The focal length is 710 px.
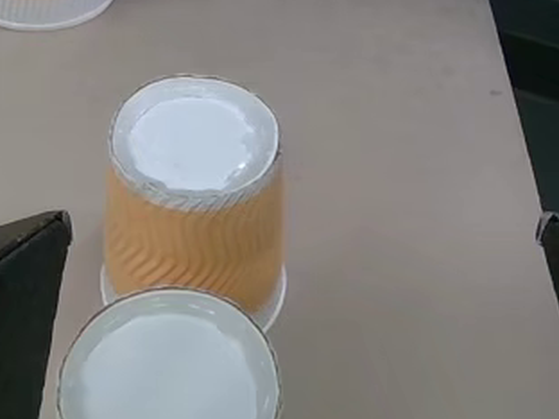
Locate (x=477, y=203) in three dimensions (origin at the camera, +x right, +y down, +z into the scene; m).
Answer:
(0.089, -0.003, 0.322)

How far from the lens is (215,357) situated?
0.564 ft

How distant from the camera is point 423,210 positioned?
1.042 feet

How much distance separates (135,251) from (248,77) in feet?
0.511

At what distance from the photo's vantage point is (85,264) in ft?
0.915

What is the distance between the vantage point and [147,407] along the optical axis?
16.5 centimetres

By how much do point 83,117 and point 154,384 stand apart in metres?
0.190

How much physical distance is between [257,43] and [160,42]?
5.1cm

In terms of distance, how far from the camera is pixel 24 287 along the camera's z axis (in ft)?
0.270

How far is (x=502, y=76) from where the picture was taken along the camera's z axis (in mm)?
374

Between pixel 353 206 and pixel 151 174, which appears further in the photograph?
pixel 353 206

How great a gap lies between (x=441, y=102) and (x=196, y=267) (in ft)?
0.609

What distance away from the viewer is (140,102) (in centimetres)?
22.1

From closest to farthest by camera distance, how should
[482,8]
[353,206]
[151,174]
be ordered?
[151,174] → [353,206] → [482,8]

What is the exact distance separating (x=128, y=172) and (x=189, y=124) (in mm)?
25

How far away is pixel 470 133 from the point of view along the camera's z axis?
348mm

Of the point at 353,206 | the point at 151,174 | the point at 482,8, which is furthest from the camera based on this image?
the point at 482,8

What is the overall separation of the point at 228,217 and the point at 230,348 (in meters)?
0.051

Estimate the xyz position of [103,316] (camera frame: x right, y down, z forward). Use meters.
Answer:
(-0.044, 0.026, 0.174)

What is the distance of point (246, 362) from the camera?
17.2cm

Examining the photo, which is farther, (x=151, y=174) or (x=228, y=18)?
(x=228, y=18)

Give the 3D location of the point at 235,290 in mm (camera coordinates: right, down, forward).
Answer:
(-15, 28, 243)
